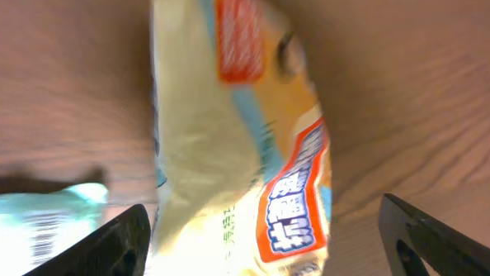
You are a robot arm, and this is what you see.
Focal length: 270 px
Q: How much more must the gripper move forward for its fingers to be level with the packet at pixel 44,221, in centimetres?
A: About 4.0cm.
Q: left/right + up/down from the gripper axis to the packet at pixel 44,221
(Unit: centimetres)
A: 11.9cm to the left; 3.9cm down.
